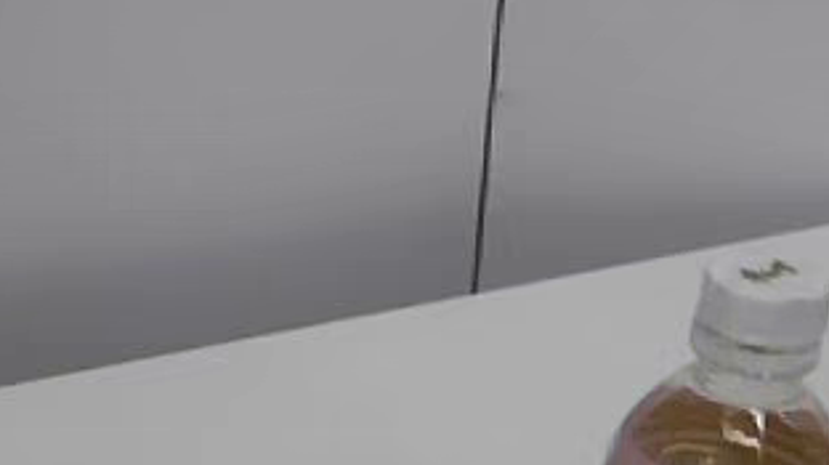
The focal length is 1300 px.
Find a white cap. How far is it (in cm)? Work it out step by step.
Position in the image: (761, 317)
Edges: (699, 297), (825, 328)
Size in the image = sqrt((825 - 699)^2 + (328 - 297)^2) = 130 px
True size ≈ 3.0 cm
Depth = focal length * true size / size in the image = 1300 * 3.0 / 130 = 30.0 cm
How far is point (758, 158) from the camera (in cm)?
91.8
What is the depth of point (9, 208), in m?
0.707
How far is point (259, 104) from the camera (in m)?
0.743
